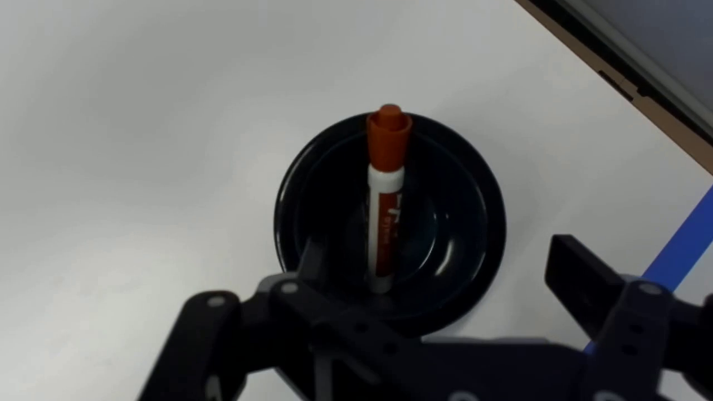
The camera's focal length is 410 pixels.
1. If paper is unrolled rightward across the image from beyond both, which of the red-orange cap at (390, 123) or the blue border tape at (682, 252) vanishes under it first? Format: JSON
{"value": "the red-orange cap"}
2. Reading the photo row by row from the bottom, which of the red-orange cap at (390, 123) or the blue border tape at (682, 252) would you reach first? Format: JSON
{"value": "the blue border tape"}
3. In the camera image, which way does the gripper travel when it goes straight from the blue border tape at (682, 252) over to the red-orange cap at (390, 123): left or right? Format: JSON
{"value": "left"}
